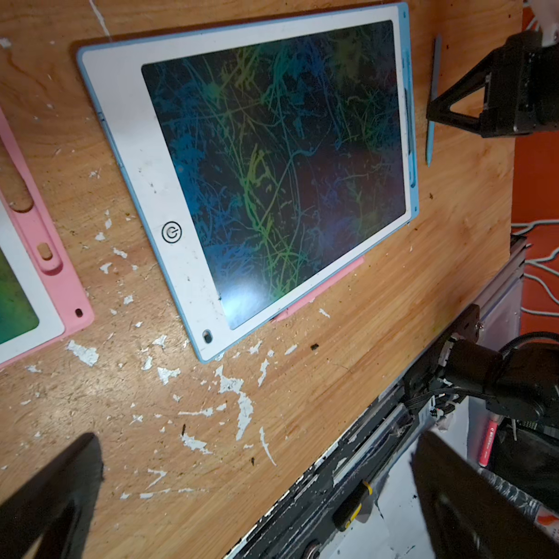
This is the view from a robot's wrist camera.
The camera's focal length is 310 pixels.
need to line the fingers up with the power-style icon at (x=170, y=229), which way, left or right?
left
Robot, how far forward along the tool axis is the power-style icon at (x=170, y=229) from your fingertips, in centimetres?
12.3
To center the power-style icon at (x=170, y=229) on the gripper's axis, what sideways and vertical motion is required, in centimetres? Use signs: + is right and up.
-5.3, 2.2
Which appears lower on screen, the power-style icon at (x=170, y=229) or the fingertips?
the fingertips
